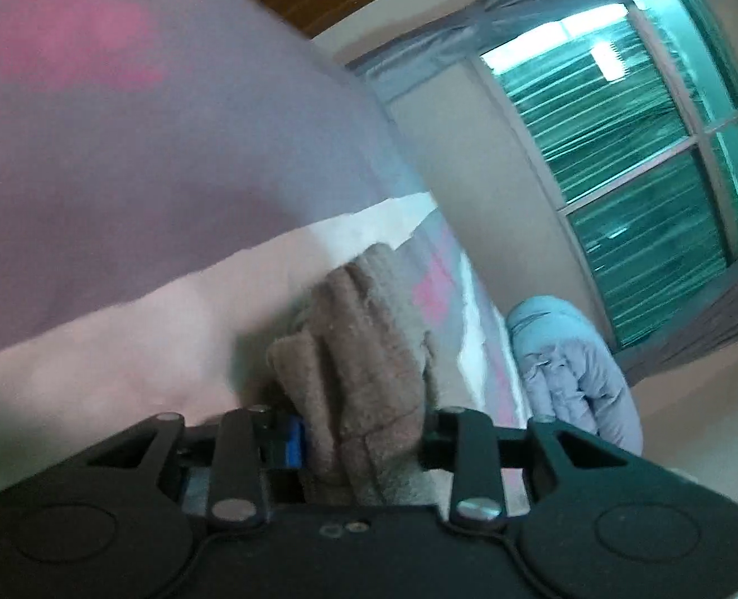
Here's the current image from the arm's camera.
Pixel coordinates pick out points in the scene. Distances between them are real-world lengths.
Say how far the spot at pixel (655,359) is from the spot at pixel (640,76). Roughly 4.4 ft
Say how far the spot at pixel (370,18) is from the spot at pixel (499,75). Roughly 2.0 ft
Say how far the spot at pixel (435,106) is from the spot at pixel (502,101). Roughly 0.9 ft
